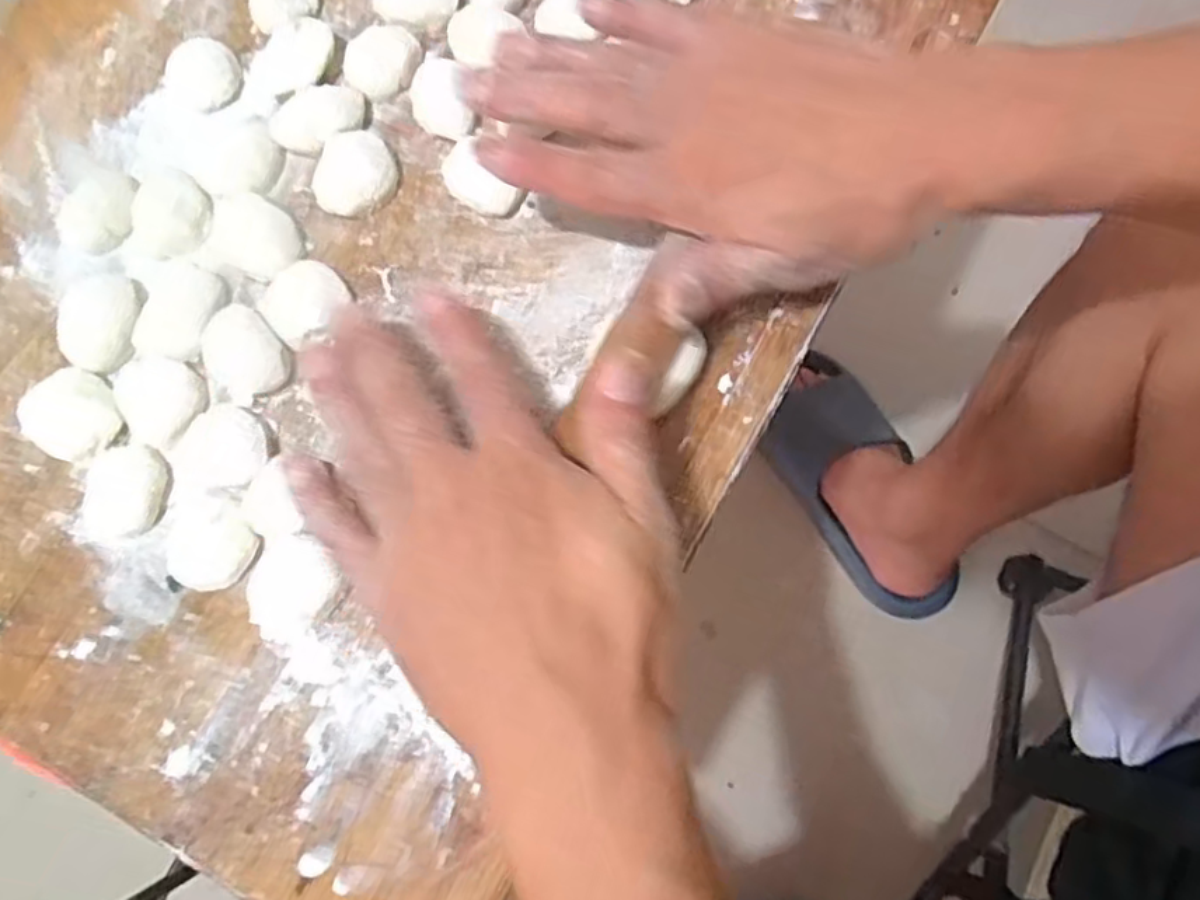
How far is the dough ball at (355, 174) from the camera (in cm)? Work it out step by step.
Edge pixels: (312, 174), (399, 174)
Real size ≈ 3.7 cm
Size in pixels = 399 - 312 = 87 px
Focal length ≈ 830 px
Depth = focal length · real size / size in pixels = 830 · 3.7 / 87 = 35.3 cm
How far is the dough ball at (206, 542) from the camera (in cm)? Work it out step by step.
Edge pixels: (211, 492), (211, 592)
Real size ≈ 3.9 cm
Size in pixels = 592 - 492 = 100 px
Depth = focal length · real size / size in pixels = 830 · 3.9 / 100 = 32.4 cm
